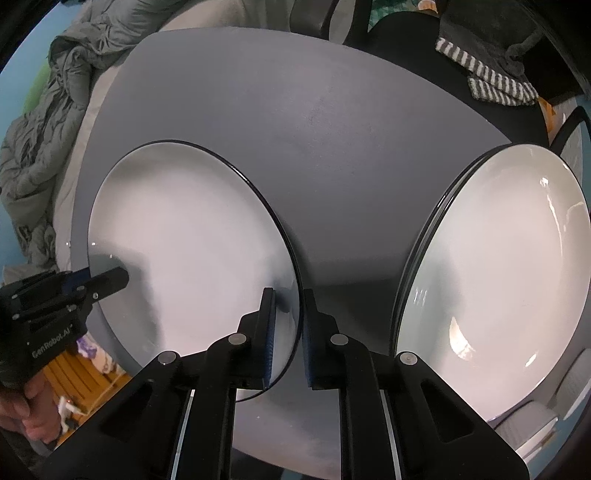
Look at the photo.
Prompt: does the surface at (460, 146) sit closer to the lens than the surface at (102, 292) does
(yes/no)
Response: yes

Prompt: Please tell me whether the surface at (170, 284) or the grey table located at (314, 129) is farther from the camera.
Response: surface at (170, 284)

Prompt: I'm wondering how far the surface at (460, 146) is from the surface at (364, 294). (in meters) Digits only.
Response: 0.109

Prompt: Now find how far the surface at (189, 75) is from the grey table located at (314, 129). (in meters) Digits only.
Response: 0.112

